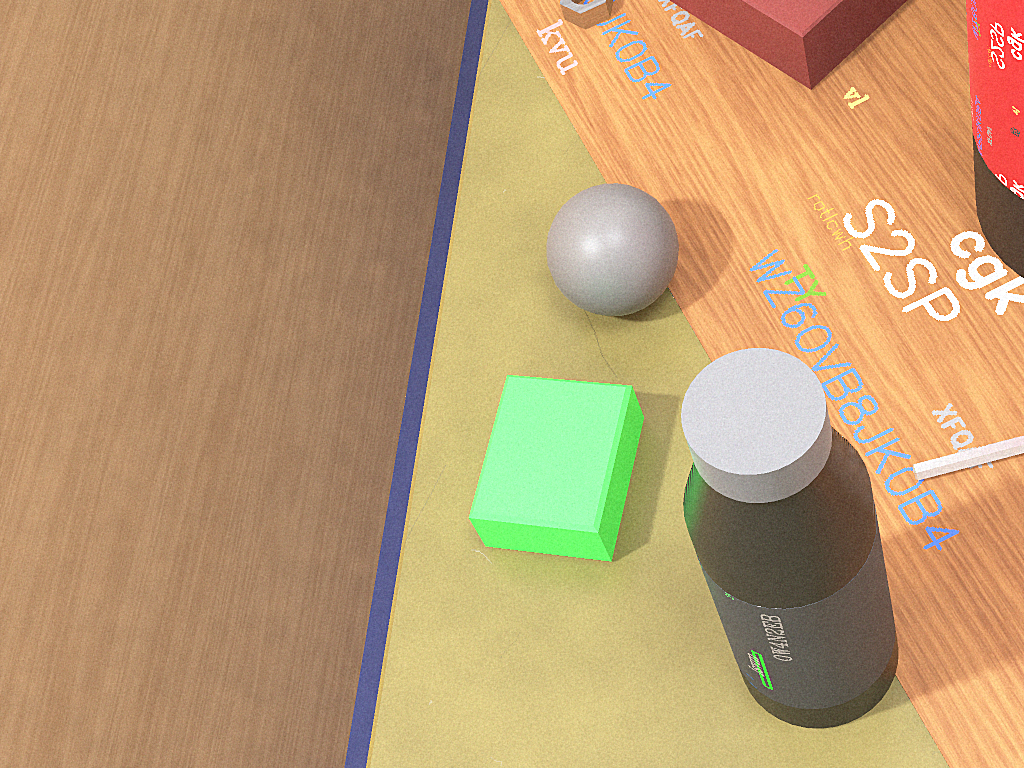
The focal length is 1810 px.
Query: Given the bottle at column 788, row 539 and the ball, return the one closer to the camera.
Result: bottle
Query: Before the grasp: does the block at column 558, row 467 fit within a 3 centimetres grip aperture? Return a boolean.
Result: False
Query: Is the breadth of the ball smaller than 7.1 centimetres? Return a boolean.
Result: True
